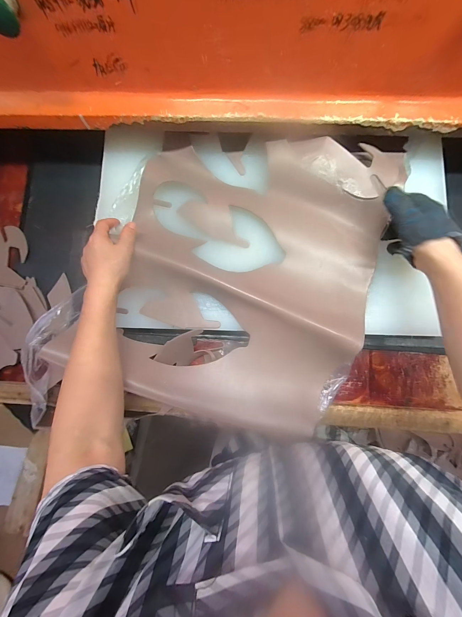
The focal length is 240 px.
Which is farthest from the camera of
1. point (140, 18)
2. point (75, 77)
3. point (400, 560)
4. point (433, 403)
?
point (433, 403)

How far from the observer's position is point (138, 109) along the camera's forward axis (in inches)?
14.08

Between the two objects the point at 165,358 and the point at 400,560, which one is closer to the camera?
the point at 400,560

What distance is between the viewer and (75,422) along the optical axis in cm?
27.3

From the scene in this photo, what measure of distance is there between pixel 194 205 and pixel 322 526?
42.5 cm

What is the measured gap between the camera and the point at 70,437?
27.0 cm

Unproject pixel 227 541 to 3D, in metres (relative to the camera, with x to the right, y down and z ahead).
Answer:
(-0.003, 0.173, 0.182)

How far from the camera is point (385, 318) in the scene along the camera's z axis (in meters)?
0.412

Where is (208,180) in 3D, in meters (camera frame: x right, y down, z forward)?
(-0.038, -0.218, 0.416)

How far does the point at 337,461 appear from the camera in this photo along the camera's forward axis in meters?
0.231

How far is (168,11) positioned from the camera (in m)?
0.265

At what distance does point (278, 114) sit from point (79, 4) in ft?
0.826

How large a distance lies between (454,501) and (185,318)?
1.152 ft

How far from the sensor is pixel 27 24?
11.06 inches

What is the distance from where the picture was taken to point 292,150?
383 millimetres

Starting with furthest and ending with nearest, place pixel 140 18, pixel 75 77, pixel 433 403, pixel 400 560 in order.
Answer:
pixel 433 403
pixel 75 77
pixel 140 18
pixel 400 560

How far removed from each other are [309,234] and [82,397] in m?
0.401

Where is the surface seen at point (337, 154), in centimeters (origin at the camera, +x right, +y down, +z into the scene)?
(16.4, -23.8, 37.8)

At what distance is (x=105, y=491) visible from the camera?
0.766ft

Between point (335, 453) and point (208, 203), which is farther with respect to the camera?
point (208, 203)

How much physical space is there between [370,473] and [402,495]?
2.5 cm

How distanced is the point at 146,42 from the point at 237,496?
50.3cm

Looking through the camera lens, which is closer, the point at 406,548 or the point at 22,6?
the point at 406,548
